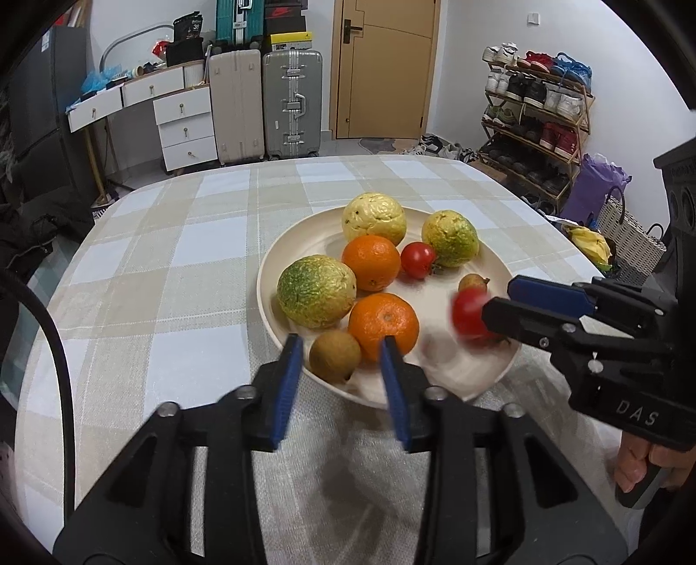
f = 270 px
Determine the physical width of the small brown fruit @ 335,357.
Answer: ~2.6 cm
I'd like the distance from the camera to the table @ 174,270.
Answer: ~21.0 cm
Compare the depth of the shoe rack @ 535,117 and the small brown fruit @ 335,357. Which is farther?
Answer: the shoe rack
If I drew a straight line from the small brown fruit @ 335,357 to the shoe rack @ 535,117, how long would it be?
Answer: ~171.2 cm
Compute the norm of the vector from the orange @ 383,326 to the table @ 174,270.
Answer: ~19.1 cm
